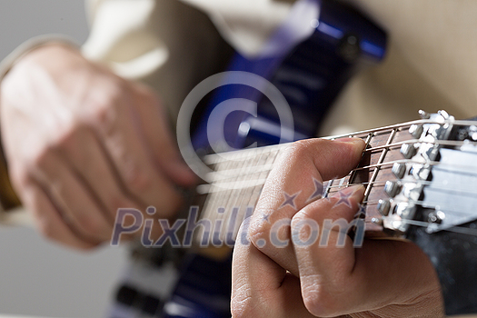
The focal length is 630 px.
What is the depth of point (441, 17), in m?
0.50
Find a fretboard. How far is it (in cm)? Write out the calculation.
Position in the image: (259, 163)
Edges: (197, 200), (415, 140)
Span in the image = √((415 − 197)² + (200 − 140)²) = 226 px
Physical span ≈ 20.0 cm
Depth = focal length × physical span / span in the image = 630 × 20.0 / 226 = 55.8 cm
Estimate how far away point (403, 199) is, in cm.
36.4
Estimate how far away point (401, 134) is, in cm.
39.0
